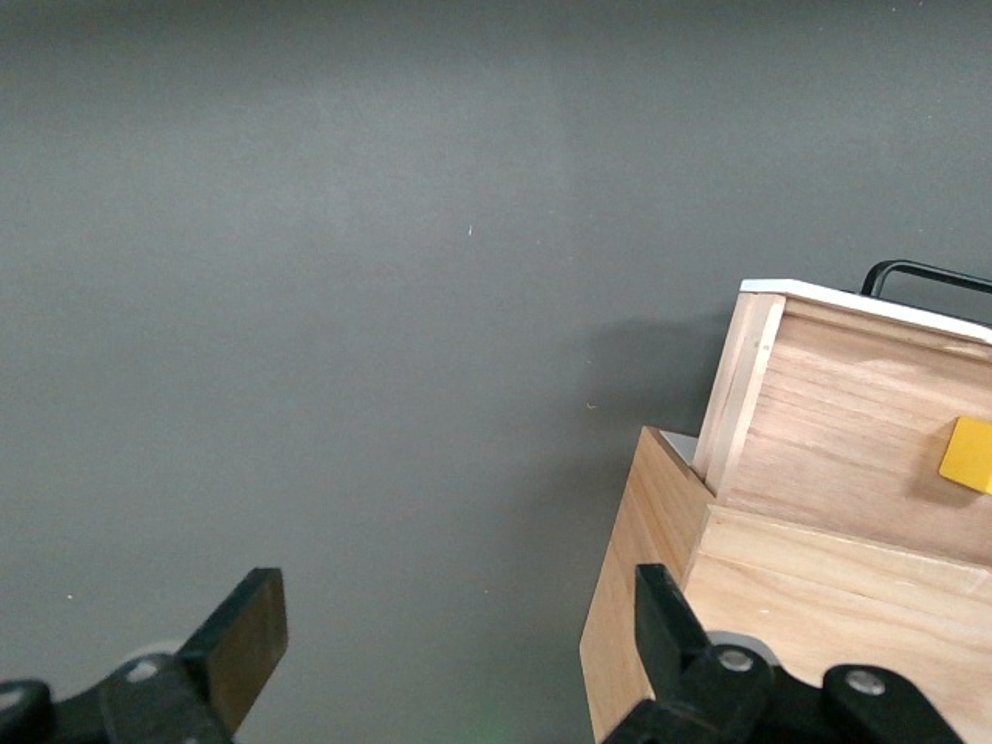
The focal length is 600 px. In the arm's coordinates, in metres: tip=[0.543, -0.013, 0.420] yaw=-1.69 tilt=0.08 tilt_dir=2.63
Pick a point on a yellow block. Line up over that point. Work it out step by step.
Yellow block: at (966, 465)
Spot straight below the gripper: (504, 368)
Gap right in the image ≈ 0.338 m
Gap up in the image ≈ -0.052 m
Image right, in the arm's axes = (cos(yaw), sin(yaw)) = (cos(-1.69), sin(-1.69)) = (-0.119, -0.993)
Image up, in the arm's axes = (-sin(yaw), cos(yaw)) = (0.993, -0.119)
Move = gap right * image right + gap up * image up = 0.338 * (-0.119, -0.993) + (-0.052) * (0.993, -0.119) = (-0.092, -0.329) m
Target = tip + move = (0.543, -0.013) + (-0.092, -0.329) = (0.451, -0.342) m
Distance to move = sqrt((-0.092)^2 + (-0.329)^2) = 0.342 m
Lined up already (within 0.02 m)? 0.342 >= 0.02, so no
